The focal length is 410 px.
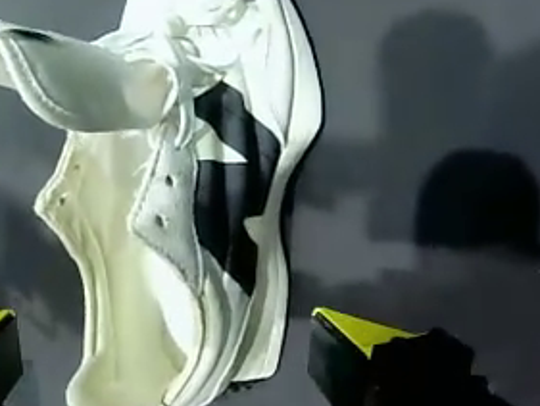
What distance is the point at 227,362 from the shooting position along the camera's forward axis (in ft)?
0.590

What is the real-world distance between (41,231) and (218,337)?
0.846 feet

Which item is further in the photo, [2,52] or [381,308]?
[381,308]

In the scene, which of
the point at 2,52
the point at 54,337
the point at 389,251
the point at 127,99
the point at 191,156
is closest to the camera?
the point at 2,52

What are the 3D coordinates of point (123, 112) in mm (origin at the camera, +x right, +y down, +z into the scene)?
(-50, -31, 131)

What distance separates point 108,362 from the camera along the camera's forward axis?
0.599 feet

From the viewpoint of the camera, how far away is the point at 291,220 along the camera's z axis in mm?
240

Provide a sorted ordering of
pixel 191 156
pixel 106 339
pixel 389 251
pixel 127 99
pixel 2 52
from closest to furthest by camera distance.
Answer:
pixel 2 52 < pixel 127 99 < pixel 191 156 < pixel 106 339 < pixel 389 251

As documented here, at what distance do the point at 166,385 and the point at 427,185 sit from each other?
163 millimetres

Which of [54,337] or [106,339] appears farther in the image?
[54,337]

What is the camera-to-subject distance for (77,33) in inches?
11.86

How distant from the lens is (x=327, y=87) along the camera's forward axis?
0.224 metres

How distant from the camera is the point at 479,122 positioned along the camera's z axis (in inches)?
7.53

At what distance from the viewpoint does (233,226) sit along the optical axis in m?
0.181

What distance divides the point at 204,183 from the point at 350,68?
0.109m

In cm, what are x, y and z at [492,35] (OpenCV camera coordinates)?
(12.5, -8.2, 18.2)

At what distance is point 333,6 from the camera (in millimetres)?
216

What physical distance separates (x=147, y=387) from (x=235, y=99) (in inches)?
5.56

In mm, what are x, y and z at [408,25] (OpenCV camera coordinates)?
(81, -92, 201)

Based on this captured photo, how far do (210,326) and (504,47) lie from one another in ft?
0.660

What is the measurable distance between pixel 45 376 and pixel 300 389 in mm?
288

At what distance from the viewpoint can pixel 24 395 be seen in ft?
1.275

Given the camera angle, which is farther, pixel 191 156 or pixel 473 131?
pixel 473 131
